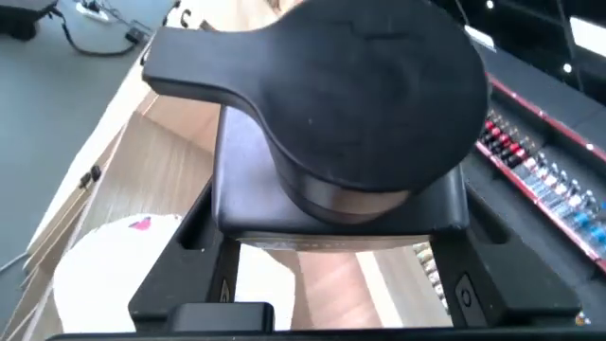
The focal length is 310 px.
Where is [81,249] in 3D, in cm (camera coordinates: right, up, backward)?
(-25.1, -9.3, -35.5)

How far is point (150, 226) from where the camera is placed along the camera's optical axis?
0.397 metres

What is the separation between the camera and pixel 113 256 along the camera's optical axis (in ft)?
1.164

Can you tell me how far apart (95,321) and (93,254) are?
75 millimetres

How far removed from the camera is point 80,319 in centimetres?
31.5

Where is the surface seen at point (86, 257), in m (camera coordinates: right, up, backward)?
(-0.241, -0.100, -0.349)

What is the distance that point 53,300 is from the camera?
1.151 feet

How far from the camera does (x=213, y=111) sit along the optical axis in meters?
0.724

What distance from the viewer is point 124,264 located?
35.3cm

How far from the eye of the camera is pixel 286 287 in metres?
0.464

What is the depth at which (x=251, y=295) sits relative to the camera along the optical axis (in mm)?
478

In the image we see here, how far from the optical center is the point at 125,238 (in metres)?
0.373

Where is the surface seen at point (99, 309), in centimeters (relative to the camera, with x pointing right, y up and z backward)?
(-20.8, -14.6, -32.1)

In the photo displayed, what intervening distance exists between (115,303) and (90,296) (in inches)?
1.10
